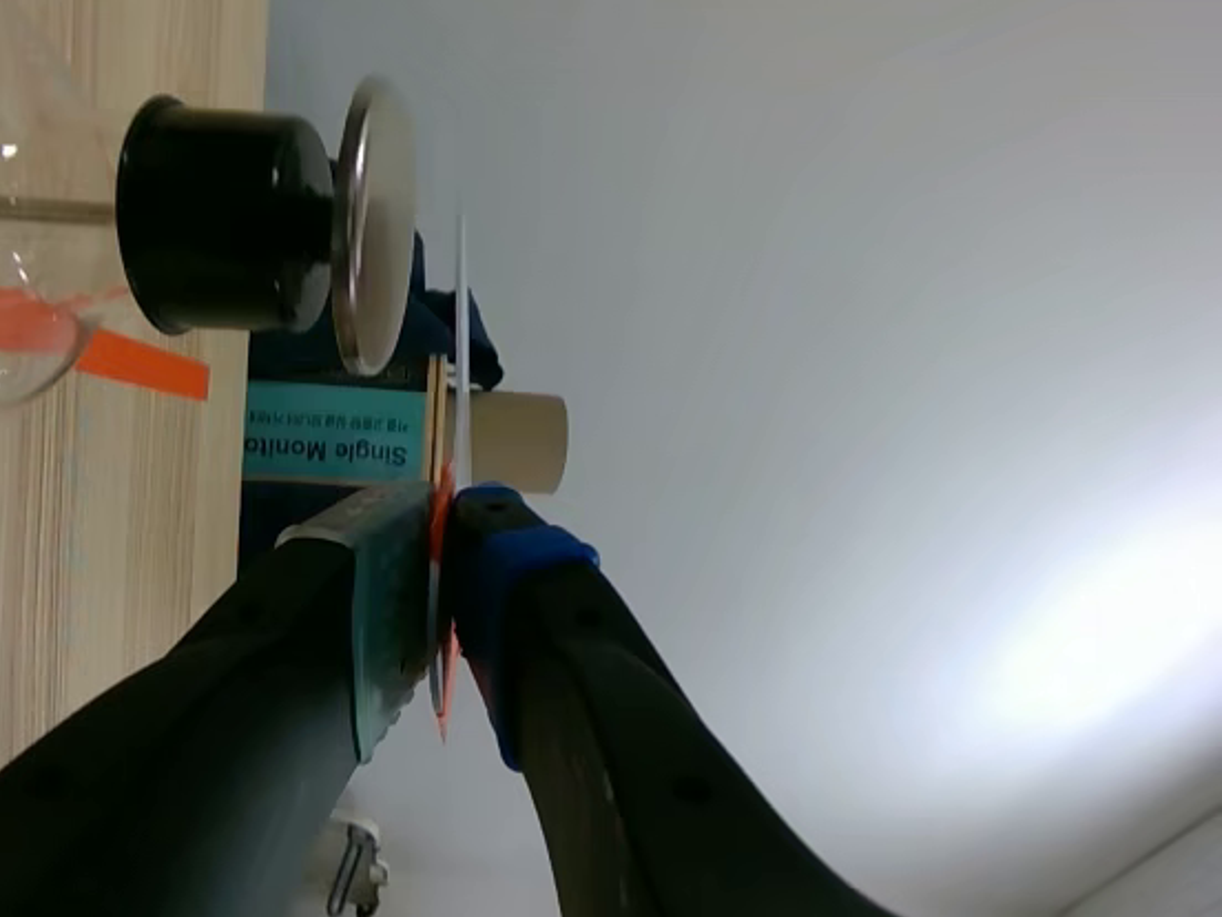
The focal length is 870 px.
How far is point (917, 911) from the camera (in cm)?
231.3
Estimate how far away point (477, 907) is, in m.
2.39
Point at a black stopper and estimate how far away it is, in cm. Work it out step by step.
Pixel: (220, 189)
Edges: (224, 111), (224, 326)
Size in the image = 326 - 111 = 215 px
True size: about 3.4 cm
Distance from the camera = focal length * true size / size in the image = 870 * 3.4 / 215 = 13.8 cm
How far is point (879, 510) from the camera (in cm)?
127.9
